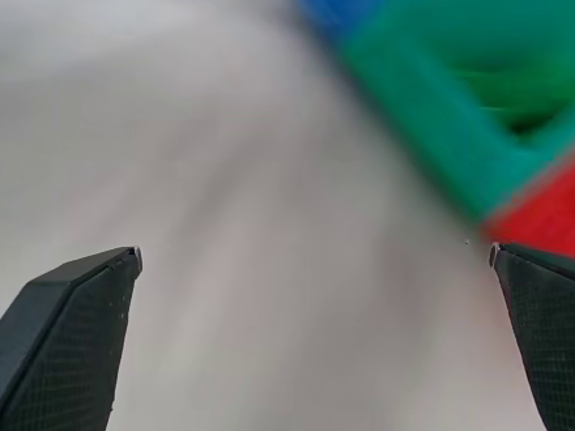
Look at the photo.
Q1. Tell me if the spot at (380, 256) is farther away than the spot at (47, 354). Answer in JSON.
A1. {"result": true}

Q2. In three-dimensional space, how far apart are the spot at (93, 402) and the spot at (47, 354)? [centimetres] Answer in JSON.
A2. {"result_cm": 1.7}

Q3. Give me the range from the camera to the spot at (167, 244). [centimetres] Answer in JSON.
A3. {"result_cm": 20.5}

